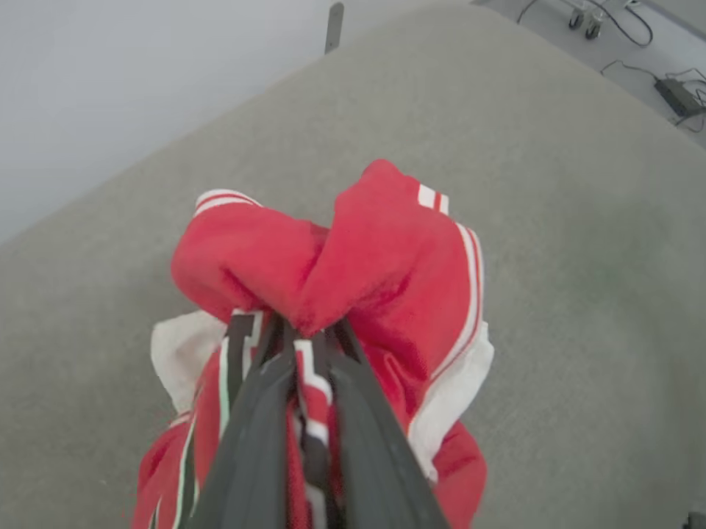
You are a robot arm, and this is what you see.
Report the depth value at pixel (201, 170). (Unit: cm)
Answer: 27.5
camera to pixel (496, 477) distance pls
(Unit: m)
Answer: 0.242
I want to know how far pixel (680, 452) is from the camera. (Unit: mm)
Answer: 297
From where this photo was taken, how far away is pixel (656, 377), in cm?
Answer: 31.1
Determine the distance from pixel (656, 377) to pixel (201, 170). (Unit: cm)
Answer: 40.0
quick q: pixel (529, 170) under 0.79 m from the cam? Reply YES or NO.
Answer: YES
